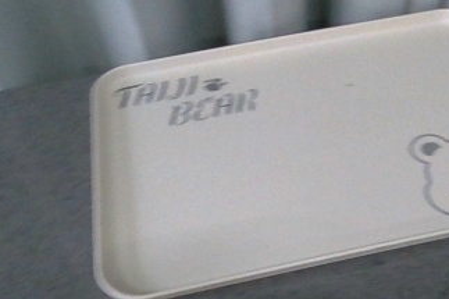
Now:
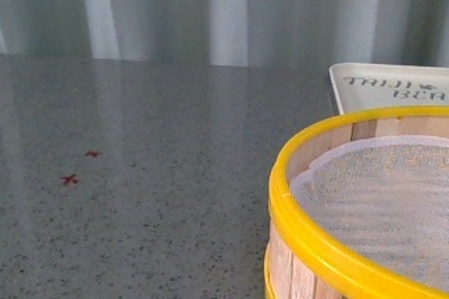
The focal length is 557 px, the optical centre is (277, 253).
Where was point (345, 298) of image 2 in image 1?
out of view
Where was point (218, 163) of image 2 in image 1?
out of view
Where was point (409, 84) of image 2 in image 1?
[193, 84]
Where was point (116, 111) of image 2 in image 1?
out of view
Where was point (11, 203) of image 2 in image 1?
out of view
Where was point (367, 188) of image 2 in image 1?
out of view
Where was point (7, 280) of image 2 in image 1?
out of view
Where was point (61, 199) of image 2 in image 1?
out of view
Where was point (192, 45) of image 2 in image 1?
out of view
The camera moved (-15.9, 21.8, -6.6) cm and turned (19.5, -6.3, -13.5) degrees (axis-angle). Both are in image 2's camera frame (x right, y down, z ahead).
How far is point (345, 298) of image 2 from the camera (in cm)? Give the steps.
Match in image 1: out of view, so can't triangulate
Depth ~ 20.2 cm
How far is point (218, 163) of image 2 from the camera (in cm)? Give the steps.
Match in image 1: out of view, so can't triangulate
Depth ~ 43.0 cm
